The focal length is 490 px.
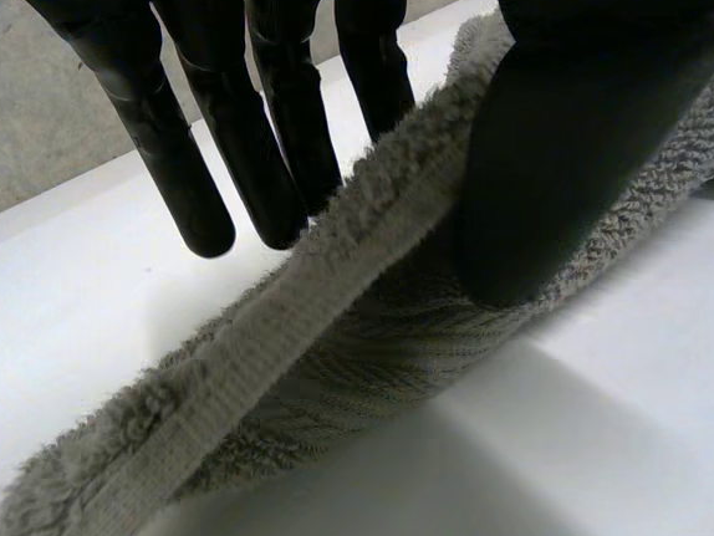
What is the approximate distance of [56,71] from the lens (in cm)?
50.8

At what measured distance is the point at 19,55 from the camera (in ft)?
1.61

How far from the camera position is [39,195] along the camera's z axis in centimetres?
51.5

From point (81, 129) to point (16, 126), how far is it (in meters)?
0.06

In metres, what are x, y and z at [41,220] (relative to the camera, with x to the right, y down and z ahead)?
(-0.298, -0.045, 0.459)

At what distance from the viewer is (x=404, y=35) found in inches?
25.29

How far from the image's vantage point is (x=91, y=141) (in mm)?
545

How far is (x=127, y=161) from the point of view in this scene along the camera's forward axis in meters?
0.53

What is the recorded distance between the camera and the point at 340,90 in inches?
21.25

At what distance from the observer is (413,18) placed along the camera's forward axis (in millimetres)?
680

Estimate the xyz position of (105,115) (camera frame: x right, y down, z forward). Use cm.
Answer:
(-28.2, -17.1, 54.3)

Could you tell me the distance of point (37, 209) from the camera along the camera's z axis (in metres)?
0.49

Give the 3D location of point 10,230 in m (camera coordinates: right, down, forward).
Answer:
(-0.326, -0.035, 0.457)
